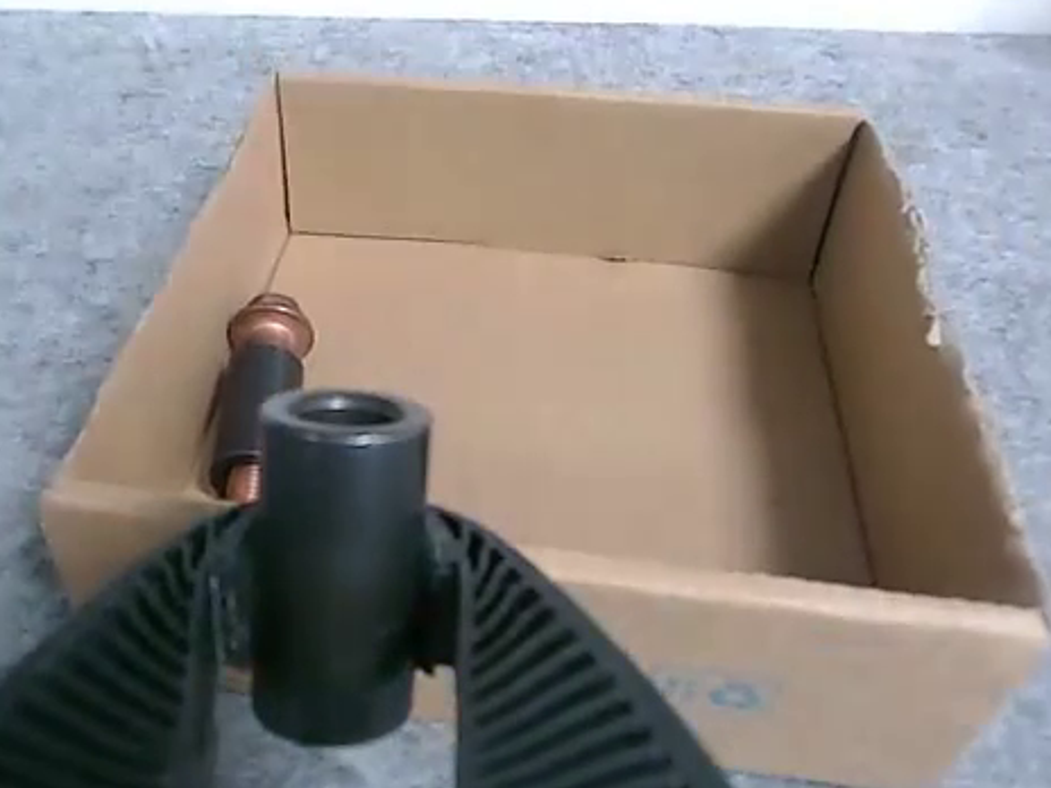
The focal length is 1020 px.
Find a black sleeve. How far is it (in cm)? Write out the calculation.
Location: (338, 560)
Edge pixels: (340, 390), (340, 743)
Size in pixels = 743 - 390 = 353 px
Physical size ~ 4.0 cm
Depth = focal length * physical size / size in pixels = 1020 * 4.0 / 353 = 11.6 cm
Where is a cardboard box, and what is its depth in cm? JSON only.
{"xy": [916, 401], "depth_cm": 20.0}
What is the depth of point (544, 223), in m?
0.28
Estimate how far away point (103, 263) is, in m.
0.29
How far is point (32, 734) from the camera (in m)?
0.08
